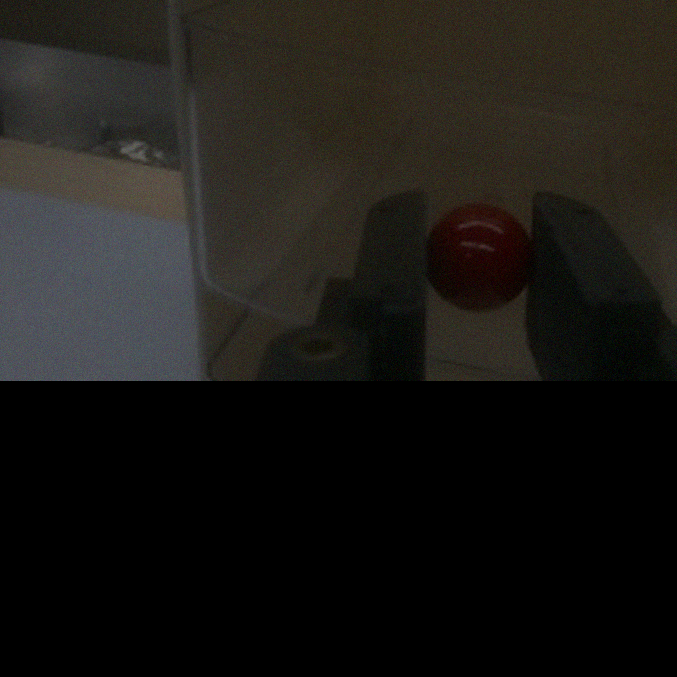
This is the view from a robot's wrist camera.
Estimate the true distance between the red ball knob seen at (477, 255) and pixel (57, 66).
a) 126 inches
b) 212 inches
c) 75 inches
c
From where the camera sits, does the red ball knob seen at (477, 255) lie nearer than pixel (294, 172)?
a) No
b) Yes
b
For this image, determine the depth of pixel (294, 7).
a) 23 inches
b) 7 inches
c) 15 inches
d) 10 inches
b
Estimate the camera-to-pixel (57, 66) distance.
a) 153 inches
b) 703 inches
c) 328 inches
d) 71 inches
d
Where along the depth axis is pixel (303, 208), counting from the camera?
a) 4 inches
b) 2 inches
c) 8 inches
c
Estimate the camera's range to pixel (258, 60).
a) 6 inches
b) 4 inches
a
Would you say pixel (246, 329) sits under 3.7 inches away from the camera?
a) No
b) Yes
a
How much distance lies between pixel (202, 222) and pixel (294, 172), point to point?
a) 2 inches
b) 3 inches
a
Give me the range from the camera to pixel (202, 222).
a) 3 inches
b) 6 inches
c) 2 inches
b
